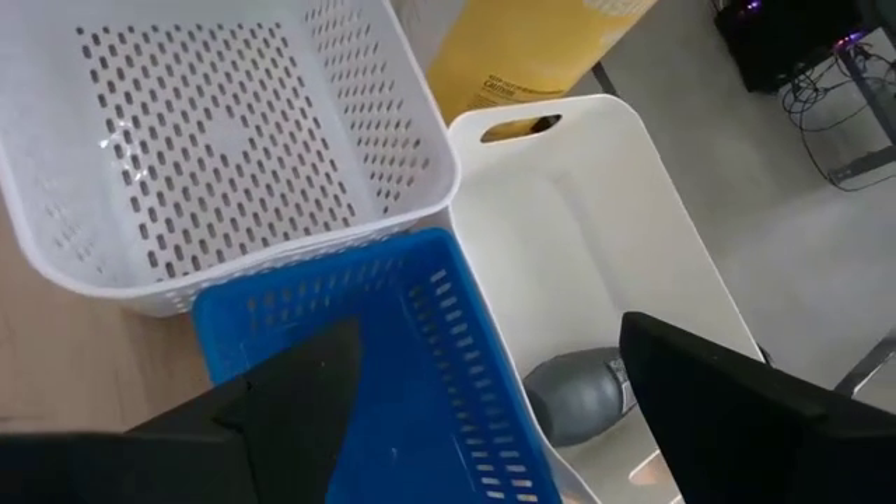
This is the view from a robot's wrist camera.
1. How far are the pincers' tips from the white bin at pixel [562, 210]? No need to be exact.
about 23 cm
